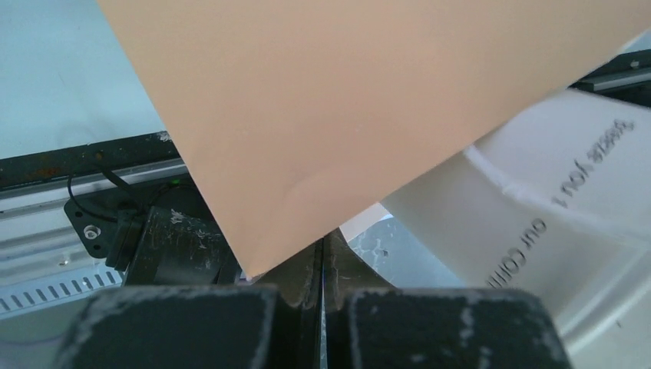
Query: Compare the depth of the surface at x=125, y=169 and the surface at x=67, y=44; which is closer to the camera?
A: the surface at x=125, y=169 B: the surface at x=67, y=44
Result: B: the surface at x=67, y=44
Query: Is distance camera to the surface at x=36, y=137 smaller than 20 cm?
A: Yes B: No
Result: B: No
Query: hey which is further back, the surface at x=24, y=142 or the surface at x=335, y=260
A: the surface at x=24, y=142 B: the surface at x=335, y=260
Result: A: the surface at x=24, y=142
